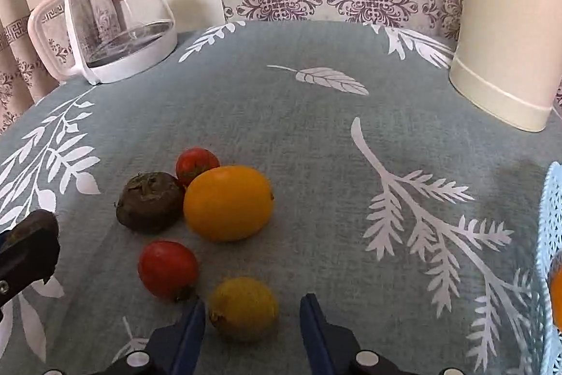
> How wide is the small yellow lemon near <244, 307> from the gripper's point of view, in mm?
27 millimeters
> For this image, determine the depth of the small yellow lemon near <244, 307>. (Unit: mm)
110 millimeters
